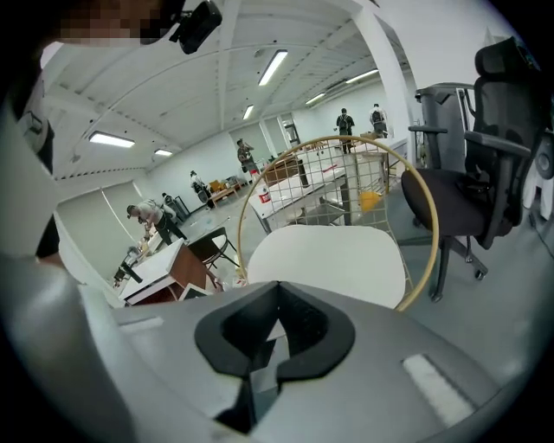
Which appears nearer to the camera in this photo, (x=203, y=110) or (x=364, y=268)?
(x=364, y=268)

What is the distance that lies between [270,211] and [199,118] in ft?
14.147

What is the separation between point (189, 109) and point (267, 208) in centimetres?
365.9

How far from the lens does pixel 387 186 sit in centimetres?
113.2

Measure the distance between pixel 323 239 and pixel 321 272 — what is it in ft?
0.376

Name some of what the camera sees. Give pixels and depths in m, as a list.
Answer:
- cushion (325, 260): 0.324 m

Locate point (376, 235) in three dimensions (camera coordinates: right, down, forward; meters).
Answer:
(0.265, 0.047, 0.307)

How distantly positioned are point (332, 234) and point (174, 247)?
1017 millimetres

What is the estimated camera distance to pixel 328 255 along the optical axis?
13.13 inches

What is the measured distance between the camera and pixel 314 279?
0.294m

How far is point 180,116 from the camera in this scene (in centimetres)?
227.6

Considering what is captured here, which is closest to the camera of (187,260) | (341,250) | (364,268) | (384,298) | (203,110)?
(384,298)

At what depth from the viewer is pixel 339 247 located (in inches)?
13.26

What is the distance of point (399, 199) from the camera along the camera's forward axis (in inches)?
37.54

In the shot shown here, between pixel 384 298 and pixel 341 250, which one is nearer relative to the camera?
pixel 384 298

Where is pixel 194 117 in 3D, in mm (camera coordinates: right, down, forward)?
(-2351, -2801, 2690)

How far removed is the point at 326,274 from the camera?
29.0 centimetres

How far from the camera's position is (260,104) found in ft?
12.251
